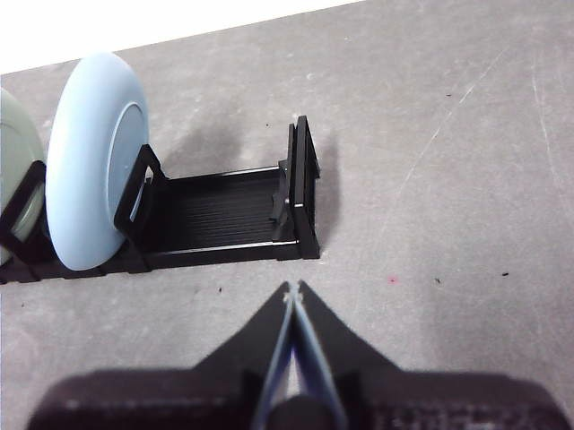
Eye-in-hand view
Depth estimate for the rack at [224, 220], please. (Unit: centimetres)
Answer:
42.8
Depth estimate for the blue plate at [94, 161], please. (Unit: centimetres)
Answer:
29.8
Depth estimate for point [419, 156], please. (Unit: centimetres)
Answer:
43.3
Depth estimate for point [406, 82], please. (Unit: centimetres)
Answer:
51.7
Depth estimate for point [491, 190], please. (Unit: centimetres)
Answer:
38.6
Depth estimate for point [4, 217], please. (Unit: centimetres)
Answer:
39.9
